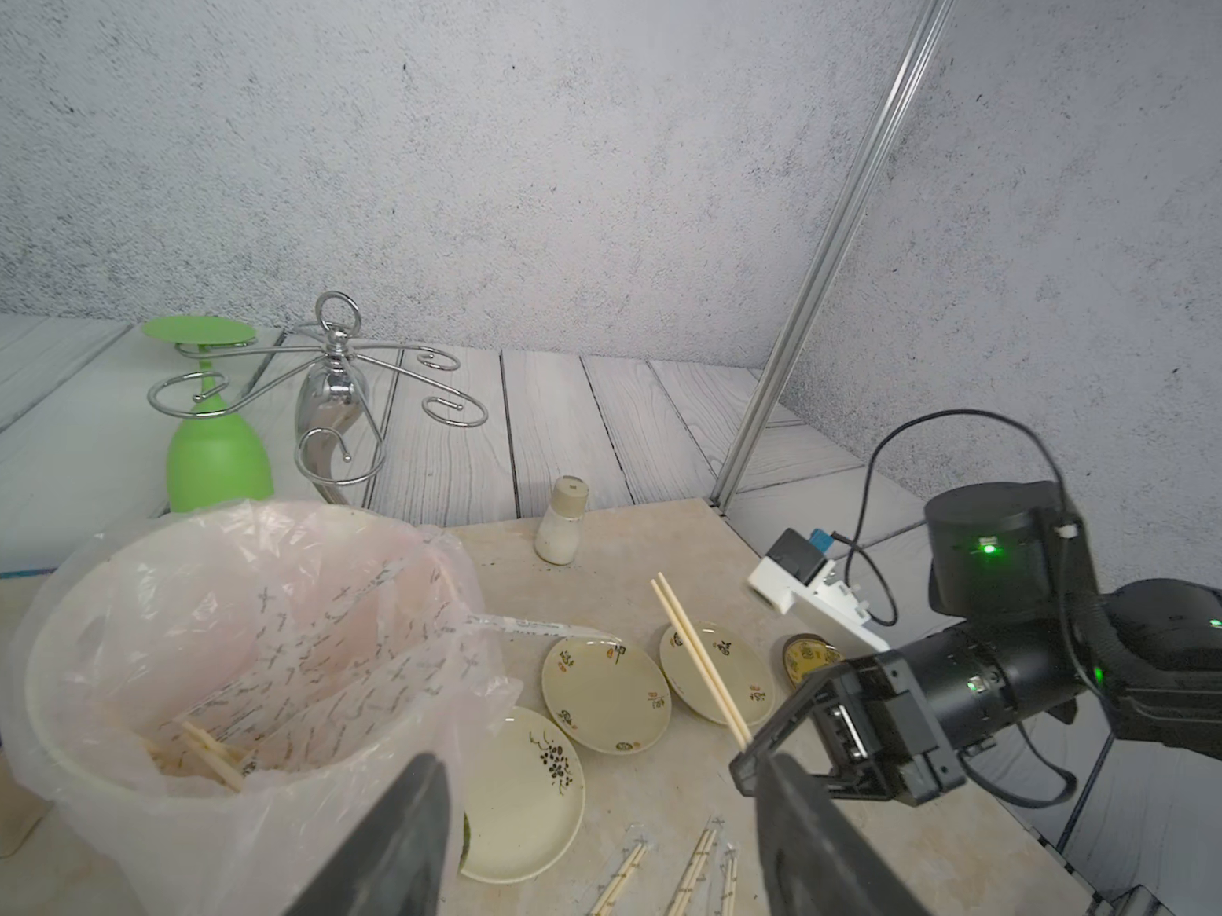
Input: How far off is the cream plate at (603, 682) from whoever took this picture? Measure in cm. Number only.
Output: 60.3
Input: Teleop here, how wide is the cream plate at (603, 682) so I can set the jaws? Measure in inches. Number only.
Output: 5.8
